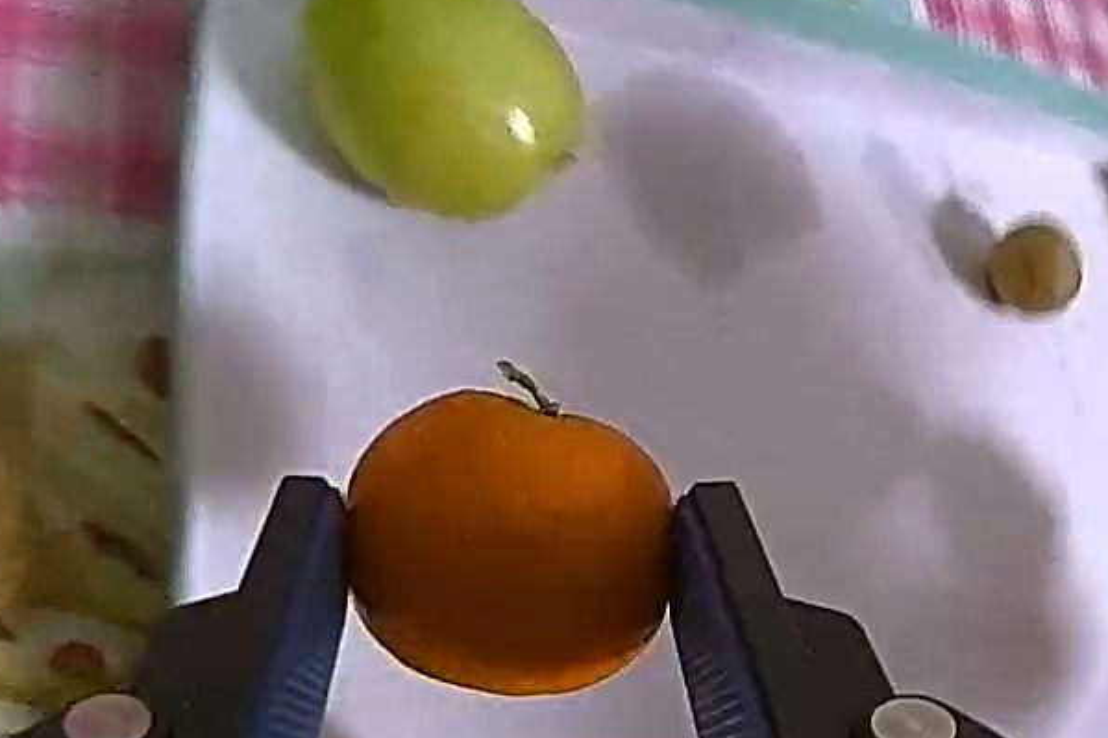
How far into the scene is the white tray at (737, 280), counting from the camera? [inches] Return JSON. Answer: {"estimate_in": 9.1}
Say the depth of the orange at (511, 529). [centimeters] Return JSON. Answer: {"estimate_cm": 10.9}
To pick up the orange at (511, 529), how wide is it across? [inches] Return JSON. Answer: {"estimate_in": 1.4}
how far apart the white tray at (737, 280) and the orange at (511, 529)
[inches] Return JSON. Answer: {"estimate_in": 5.2}
